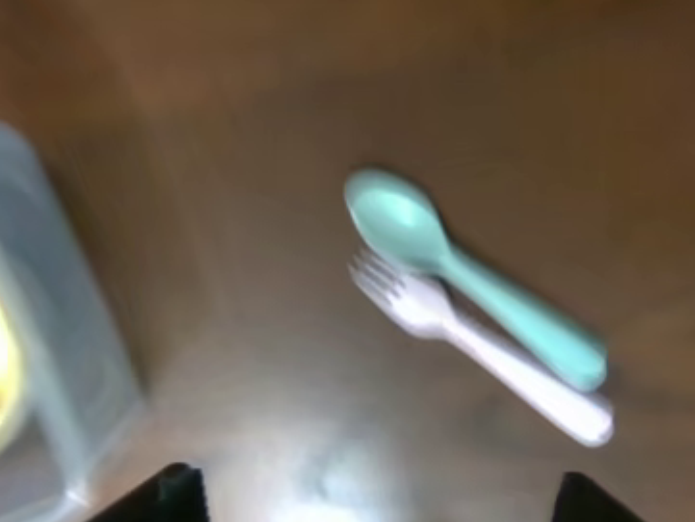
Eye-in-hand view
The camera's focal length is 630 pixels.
Measured from the camera, point (622, 180) is 31.4 cm away.
The z-distance from the camera to point (692, 384) is 32.1 cm.
The distance from the camera to point (118, 64) is 32.6 cm.
The depth of point (522, 459) is 33.2 cm.
From where the picture was taken, point (20, 214) is about 33.7 cm away.
The estimated depth of point (376, 482) from the camera is 33.9 cm.
In camera coordinates, point (22, 453) has a depth of 34.9 cm.
The distance of point (692, 384) from point (22, 453) is about 36.8 cm.
